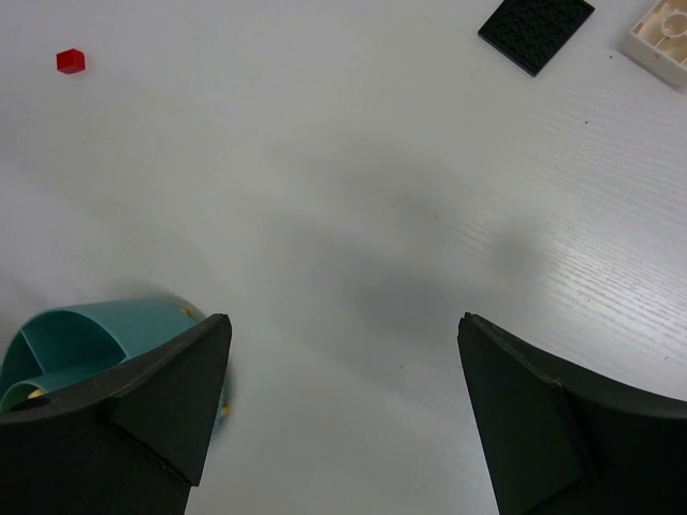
- The black plate at x=537, y=28: less than 5 in from camera? Reply YES or NO.
- NO
- Find the distance between the tan brick at x=660, y=32 and the camera. Answer in inches.
- 8.8 in
- Compute the depth of the spot at x=68, y=275 in camera coordinates. Answer in inches.
- 16.3 in
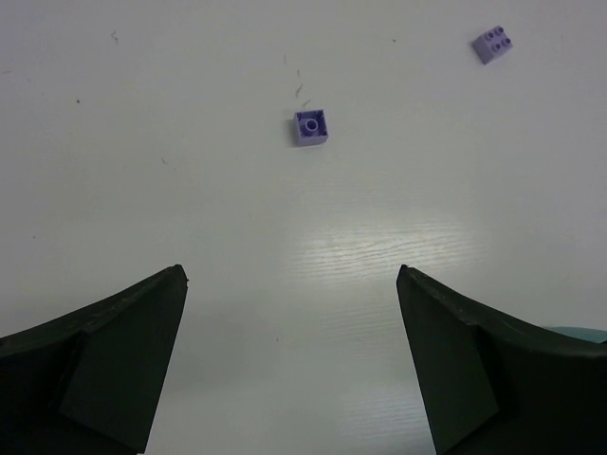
- The spot at x=498, y=314: less than 7.1 in from camera? Reply YES or NO.
- YES
- Find the distance between the worktop at x=142, y=142 and the camera. Answer in inches.
- 15.3 in
- Compute the depth of the lilac brick at x=310, y=127 in camera coordinates. Answer in inches.
- 16.0 in
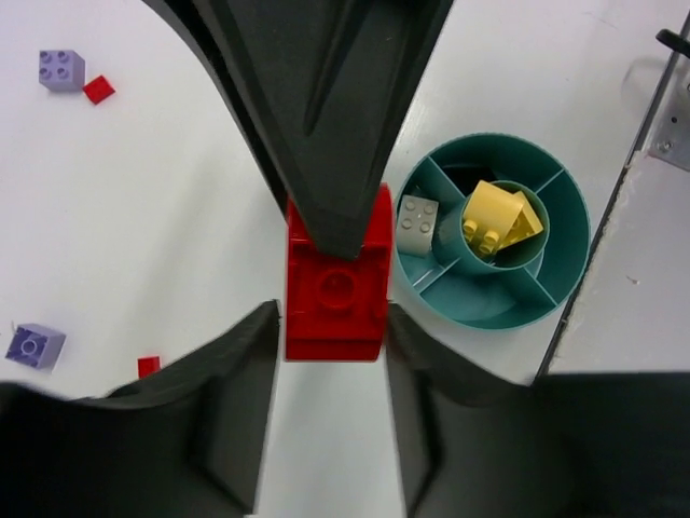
- The chunky red plastic lego brick at x=335, y=284: less than 7 in from camera? Reply YES or NO.
- YES
- Find the distance between the spot at x=665, y=267 and the camera. Answer in inches.
- 15.7 in
- Compute the depth of the spot at x=369, y=340 in camera coordinates. Answer in inches.
- 5.3 in
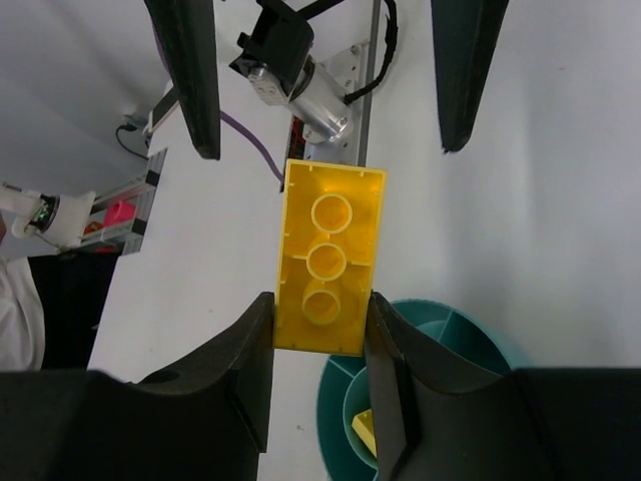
- The brick at x=329, y=256: less than 9 in from camera? Reply YES or NO.
- YES
- Find the distance between the spot at x=413, y=320 and the camera. Answer in inches.
- 12.4 in
- Compute the depth of the spot at x=599, y=315 in camera coordinates. Answer in inches.
- 11.0 in
